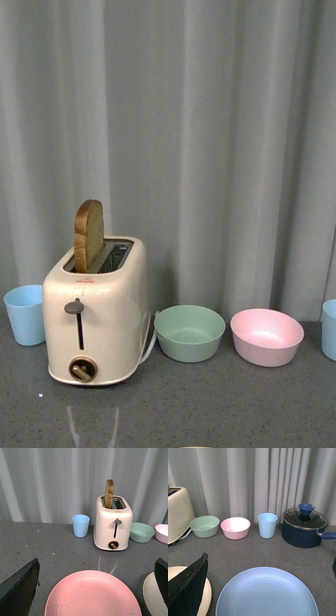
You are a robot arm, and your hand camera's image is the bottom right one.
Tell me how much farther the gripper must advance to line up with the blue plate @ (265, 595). 16.6 centimeters from the fingertips.
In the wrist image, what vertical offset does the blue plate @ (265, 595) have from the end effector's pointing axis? Jog 27.0 centimeters down.
